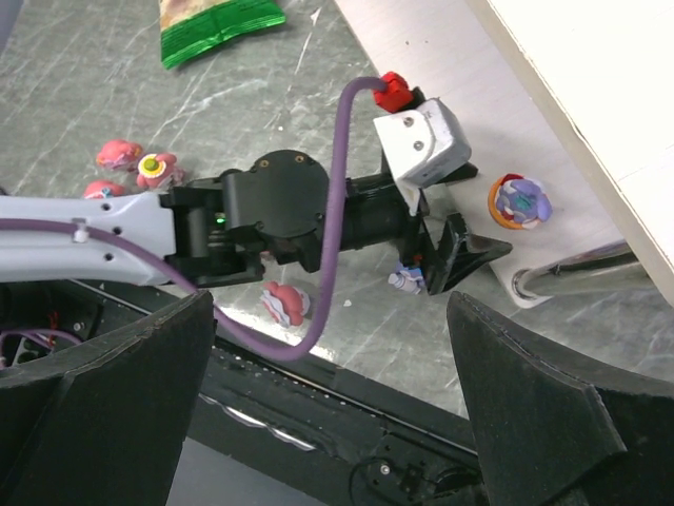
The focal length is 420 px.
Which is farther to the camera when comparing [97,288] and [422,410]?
[97,288]

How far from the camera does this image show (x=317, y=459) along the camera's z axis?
0.480 m

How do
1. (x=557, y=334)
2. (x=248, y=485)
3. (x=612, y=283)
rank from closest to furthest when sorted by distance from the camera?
(x=612, y=283), (x=557, y=334), (x=248, y=485)

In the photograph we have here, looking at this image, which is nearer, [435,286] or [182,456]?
[435,286]

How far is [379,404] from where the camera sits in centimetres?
47.9

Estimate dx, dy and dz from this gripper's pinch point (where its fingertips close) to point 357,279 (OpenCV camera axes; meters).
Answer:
(0.020, 0.017, 0.350)

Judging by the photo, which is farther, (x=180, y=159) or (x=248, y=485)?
(x=180, y=159)

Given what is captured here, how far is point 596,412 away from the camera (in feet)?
0.200

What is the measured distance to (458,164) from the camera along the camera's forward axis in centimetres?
26.7

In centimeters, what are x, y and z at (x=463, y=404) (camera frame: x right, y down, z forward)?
(13.2, 17.0, 45.8)

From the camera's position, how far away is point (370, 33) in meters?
0.465

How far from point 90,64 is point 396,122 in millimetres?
593

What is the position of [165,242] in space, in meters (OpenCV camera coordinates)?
(-0.126, -0.005, 0.290)

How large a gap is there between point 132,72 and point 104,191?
203mm

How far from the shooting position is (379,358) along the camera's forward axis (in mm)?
483

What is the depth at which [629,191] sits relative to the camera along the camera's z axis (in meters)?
0.130

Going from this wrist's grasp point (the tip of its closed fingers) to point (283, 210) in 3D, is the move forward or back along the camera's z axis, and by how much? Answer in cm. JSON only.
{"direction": "forward", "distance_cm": 10.0}

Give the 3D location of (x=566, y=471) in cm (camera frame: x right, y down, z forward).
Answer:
(3.8, 3.8, 7.0)

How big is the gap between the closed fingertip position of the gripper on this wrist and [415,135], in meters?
0.144

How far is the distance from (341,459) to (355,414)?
52mm

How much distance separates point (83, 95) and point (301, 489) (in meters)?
0.636

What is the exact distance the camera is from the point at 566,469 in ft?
0.229

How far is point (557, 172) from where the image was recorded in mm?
406

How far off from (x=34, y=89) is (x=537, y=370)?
2.688 ft

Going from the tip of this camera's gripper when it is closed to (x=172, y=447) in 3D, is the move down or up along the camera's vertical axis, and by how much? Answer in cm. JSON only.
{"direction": "down", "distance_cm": 3.6}

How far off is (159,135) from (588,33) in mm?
571

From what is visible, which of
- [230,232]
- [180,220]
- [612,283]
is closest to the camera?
[612,283]
